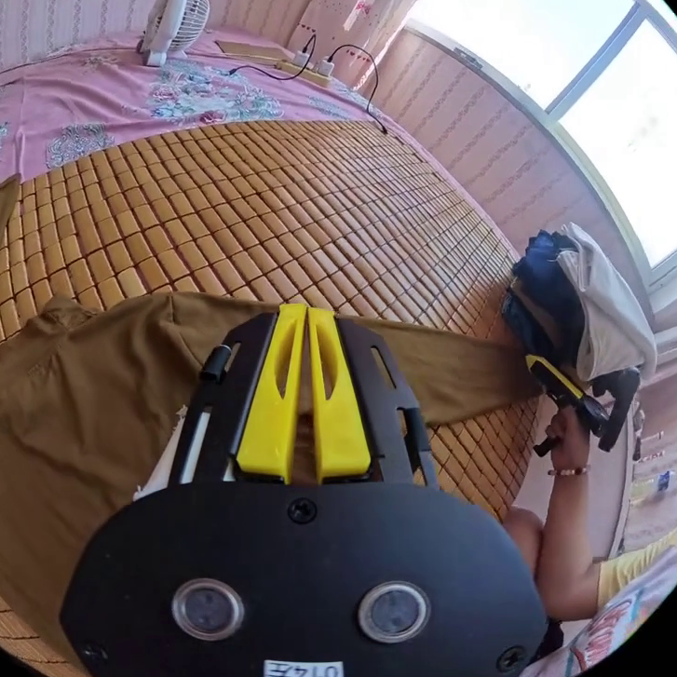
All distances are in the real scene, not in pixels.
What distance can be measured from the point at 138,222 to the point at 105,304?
4.49 inches

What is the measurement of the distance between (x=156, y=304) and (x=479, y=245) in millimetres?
703

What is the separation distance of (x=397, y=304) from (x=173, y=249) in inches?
12.16

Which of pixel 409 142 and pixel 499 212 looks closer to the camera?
pixel 409 142

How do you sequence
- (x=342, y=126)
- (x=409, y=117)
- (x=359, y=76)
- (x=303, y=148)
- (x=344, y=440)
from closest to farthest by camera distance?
(x=344, y=440)
(x=303, y=148)
(x=342, y=126)
(x=359, y=76)
(x=409, y=117)

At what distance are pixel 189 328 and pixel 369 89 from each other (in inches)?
61.28

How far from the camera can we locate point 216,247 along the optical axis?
0.916ft

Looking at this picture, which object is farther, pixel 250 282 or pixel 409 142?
pixel 409 142

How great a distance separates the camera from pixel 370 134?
0.590m

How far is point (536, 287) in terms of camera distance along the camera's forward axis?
43.2cm

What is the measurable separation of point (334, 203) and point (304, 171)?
3.37 inches

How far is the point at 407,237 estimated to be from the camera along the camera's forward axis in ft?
1.502

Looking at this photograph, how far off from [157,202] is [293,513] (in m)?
0.368

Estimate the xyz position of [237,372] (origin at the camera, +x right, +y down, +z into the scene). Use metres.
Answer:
(-0.033, 0.012, 0.084)

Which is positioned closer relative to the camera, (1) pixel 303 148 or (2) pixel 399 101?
(1) pixel 303 148

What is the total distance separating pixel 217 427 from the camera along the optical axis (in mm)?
68

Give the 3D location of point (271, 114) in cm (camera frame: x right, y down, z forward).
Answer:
(-14.0, -49.7, 43.6)

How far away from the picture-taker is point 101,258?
20.5cm

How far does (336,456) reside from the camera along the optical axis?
0.067m

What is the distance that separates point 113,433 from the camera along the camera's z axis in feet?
0.565

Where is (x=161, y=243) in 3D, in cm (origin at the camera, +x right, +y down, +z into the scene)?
(-20.4, -10.6, 24.6)

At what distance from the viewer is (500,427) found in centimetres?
40.1

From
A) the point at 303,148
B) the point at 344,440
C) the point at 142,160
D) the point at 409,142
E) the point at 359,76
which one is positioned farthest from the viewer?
the point at 359,76
